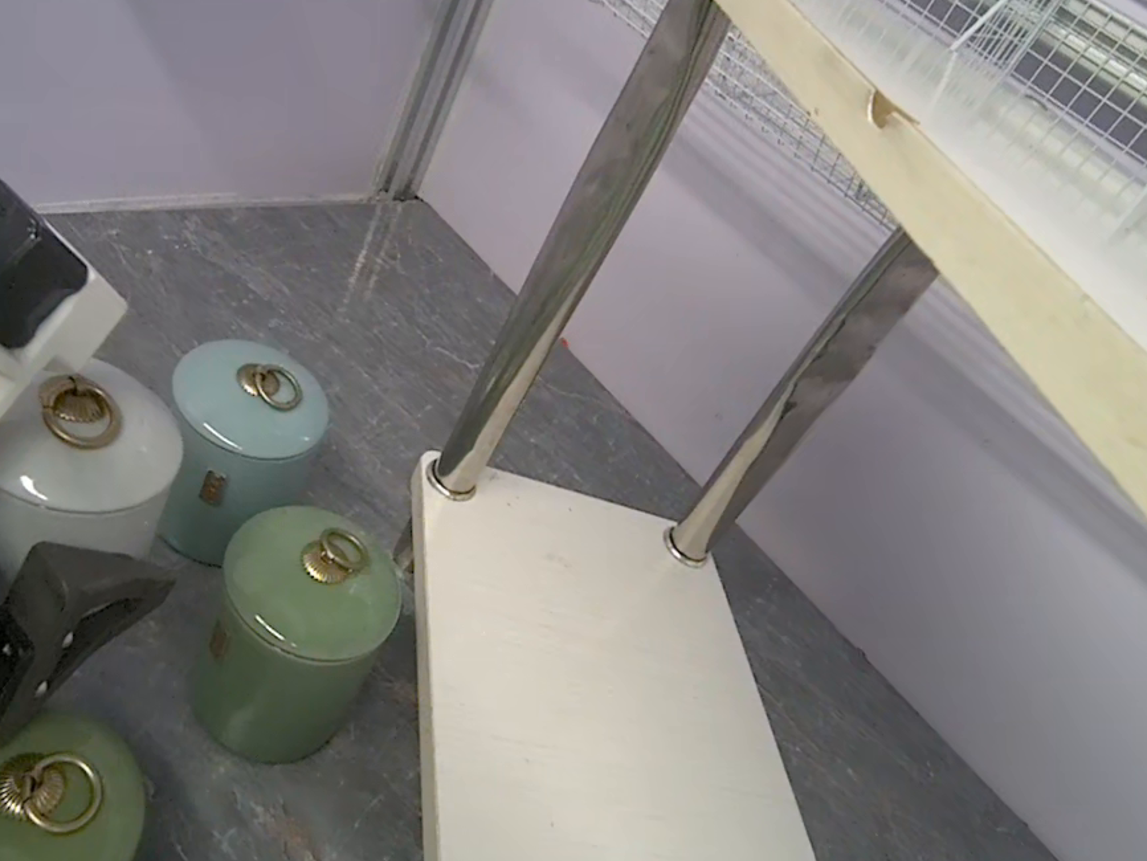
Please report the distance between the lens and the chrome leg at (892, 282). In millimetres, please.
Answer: Roughly 441 mm.
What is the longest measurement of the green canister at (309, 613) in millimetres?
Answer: Roughly 111 mm.
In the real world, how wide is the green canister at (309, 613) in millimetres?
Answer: Roughly 66 mm.
